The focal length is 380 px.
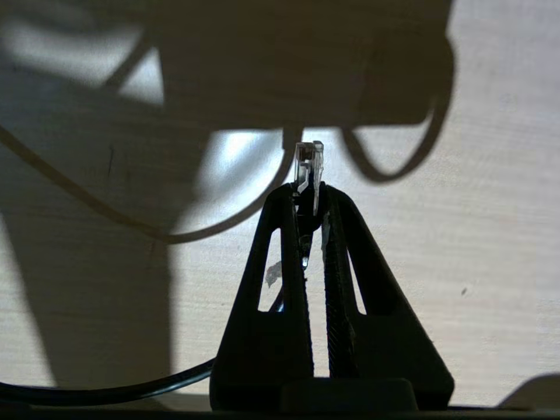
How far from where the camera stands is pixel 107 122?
0.575 ft

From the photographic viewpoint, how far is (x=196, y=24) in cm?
16.5

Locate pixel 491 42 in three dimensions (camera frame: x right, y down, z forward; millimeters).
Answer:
(92, -73, 165)

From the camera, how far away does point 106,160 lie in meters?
0.183

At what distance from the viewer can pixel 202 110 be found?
17.0 cm

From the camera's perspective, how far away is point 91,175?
0.606 ft

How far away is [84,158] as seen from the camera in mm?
182

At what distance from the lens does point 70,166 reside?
7.17 inches

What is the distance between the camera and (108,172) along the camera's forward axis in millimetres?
184

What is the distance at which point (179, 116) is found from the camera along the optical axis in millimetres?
170

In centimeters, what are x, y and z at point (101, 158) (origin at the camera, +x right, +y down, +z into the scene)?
(-8.6, -2.5, 18.2)
